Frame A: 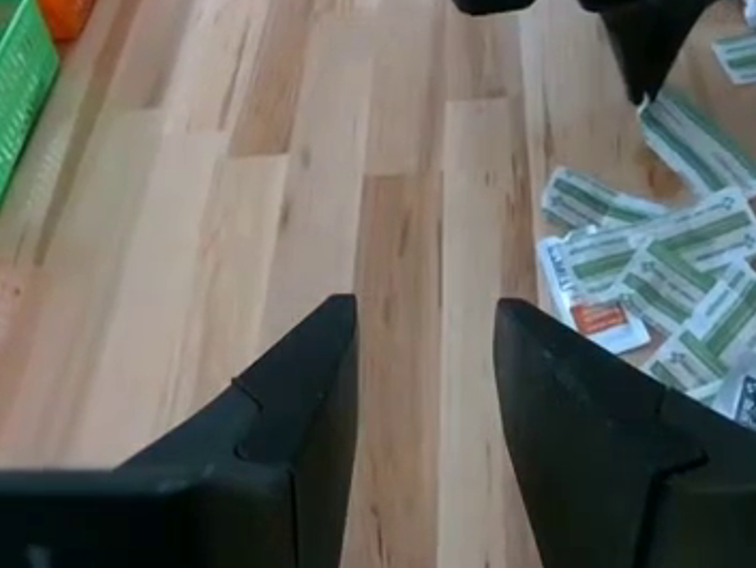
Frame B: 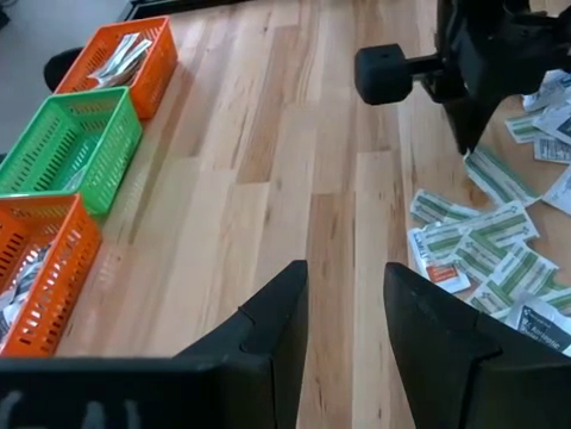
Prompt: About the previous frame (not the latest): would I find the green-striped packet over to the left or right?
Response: right

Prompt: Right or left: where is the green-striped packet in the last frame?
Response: right

